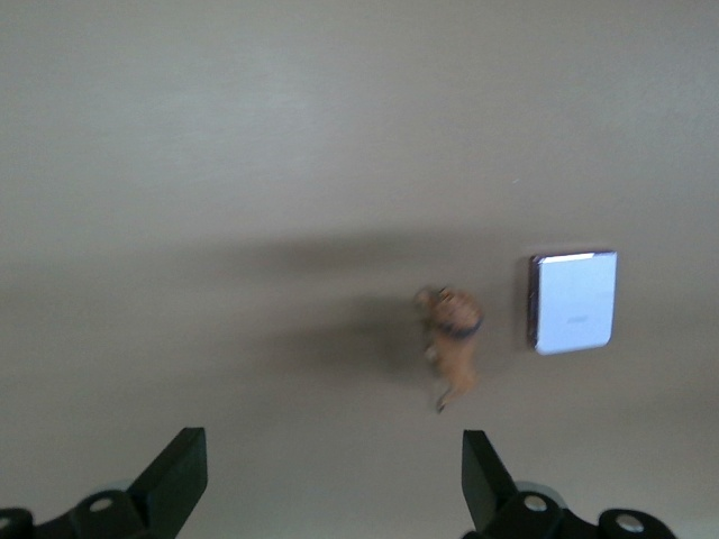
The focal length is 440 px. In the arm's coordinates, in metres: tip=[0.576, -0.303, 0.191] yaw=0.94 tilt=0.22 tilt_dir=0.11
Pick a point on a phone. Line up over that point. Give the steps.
Phone: at (573, 286)
Spot straight below the gripper: (313, 292)
Error right in the picture ≈ 0.223 m
Error up in the picture ≈ -0.007 m
Picture right, in the arm's axes = (cos(yaw), sin(yaw)) = (cos(0.94), sin(0.94)) = (0.590, 0.808)
Picture up, in the arm's axes = (-sin(yaw), cos(yaw)) = (-0.808, 0.590)
Move = error right × picture right + error up × picture up = 0.223 × (0.590, 0.808) + (-0.007) × (-0.808, 0.590) = (0.137, 0.176) m
New position = tip + move = (0.576, -0.303) + (0.137, 0.176) = (0.713, -0.127) m
Length of the move = √(0.137² + 0.176²) = 0.223 m
Lined up to begin with (within 0.02 m)? 0.223 ≥ 0.02, so no
